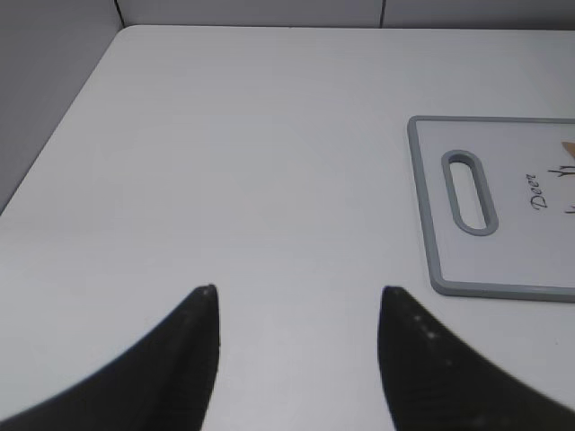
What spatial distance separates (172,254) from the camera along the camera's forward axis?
39.3cm

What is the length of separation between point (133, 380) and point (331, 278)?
0.307 metres

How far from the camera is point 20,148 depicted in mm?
454

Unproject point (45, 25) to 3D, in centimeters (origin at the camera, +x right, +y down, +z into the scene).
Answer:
(-26.3, -19.0, 48.4)

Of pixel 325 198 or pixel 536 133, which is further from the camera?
pixel 536 133

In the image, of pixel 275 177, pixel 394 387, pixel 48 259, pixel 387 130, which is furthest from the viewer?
pixel 387 130

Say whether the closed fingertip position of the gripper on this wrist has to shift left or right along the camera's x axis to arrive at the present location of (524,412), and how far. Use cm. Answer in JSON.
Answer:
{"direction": "right", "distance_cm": 3.1}

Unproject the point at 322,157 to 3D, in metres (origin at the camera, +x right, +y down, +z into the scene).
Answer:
(0.036, -0.045, 0.467)

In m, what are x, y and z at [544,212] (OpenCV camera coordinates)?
(0.234, 0.011, 0.408)

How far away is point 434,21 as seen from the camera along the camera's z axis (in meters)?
0.636

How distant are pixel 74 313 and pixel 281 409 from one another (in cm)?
18.4

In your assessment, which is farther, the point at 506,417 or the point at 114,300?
the point at 114,300

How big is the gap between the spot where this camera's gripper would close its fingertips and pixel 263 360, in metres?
0.228

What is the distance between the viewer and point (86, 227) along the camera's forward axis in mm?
416

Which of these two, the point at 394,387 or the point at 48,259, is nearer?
the point at 394,387

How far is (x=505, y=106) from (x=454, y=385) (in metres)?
0.513

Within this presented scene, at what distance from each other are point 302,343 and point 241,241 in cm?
10.9

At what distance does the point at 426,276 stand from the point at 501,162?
16.2cm

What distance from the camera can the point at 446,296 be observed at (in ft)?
1.185

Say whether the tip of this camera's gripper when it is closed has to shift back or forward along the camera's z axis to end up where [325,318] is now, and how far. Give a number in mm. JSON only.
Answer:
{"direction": "forward", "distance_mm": 231}

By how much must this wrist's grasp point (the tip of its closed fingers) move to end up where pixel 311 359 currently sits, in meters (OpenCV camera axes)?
(0.015, 0.083, 0.211)

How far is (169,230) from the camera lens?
41.1 centimetres

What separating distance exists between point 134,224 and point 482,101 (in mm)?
410

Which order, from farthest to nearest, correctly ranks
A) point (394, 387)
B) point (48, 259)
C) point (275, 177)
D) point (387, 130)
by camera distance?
point (387, 130) → point (275, 177) → point (48, 259) → point (394, 387)

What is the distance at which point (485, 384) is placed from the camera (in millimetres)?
73

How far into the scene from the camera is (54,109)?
505mm

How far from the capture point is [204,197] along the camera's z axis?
43.5cm
